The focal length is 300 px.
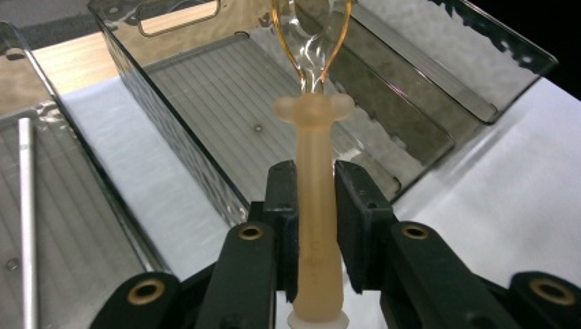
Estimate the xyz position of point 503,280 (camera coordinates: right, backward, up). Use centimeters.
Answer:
(17.9, -24.7, -9.7)

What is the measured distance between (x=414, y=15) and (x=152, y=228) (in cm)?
38.6

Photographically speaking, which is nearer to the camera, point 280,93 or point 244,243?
point 244,243

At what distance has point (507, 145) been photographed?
13.00 inches

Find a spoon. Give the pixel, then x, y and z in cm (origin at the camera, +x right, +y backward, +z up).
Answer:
(314, 206), at (0.7, -8.4, -1.2)

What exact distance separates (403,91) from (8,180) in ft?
1.065

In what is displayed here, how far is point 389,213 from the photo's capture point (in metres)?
0.073

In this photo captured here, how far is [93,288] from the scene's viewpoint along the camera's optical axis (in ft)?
0.637

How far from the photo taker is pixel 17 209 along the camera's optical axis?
212mm

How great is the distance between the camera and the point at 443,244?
0.213 ft

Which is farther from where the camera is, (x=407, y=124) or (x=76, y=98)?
(x=76, y=98)

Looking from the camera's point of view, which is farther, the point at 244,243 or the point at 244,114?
the point at 244,114

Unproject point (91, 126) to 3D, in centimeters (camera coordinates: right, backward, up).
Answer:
(-17.3, -25.6, 3.3)

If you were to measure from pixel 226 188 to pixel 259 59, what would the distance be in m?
0.205

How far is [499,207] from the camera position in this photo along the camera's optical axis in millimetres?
285

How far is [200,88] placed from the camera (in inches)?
11.72

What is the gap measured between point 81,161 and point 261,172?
14.4 centimetres

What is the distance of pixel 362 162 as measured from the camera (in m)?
0.281
